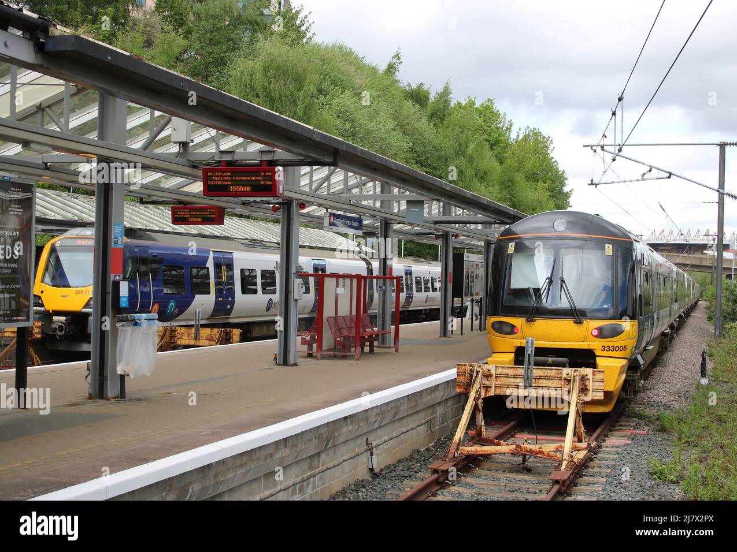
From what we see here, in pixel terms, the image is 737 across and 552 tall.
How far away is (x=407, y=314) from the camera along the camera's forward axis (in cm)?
3372

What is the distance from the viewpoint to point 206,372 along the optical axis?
1232cm

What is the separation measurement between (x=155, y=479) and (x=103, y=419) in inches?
122

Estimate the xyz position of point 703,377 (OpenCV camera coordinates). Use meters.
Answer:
(7.05, 2.13, 15.82)

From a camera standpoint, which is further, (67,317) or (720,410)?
(67,317)

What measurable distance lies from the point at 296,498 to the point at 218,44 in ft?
151

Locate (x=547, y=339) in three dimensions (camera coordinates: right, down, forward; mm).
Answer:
(2726, 975, 11484)

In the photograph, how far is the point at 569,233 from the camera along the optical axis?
39.0 feet

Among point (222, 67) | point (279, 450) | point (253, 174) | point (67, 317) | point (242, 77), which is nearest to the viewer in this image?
point (279, 450)

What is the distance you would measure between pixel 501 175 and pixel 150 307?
44822mm

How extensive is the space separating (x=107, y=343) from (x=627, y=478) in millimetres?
6544

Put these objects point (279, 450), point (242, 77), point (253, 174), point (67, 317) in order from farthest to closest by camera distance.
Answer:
point (242, 77) → point (67, 317) → point (253, 174) → point (279, 450)

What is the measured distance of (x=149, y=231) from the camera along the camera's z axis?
1920cm

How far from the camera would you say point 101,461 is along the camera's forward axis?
623cm

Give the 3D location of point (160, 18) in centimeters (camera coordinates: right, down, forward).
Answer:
(-1471, -1825, 5312)

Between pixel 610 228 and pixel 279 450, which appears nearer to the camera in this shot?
pixel 279 450

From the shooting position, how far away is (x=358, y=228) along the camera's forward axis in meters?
15.9

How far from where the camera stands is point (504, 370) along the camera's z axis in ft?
33.0

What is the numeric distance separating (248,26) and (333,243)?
2626cm

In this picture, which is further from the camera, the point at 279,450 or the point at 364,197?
the point at 364,197

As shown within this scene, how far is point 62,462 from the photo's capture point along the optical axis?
6.20 metres

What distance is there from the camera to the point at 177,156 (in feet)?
35.0
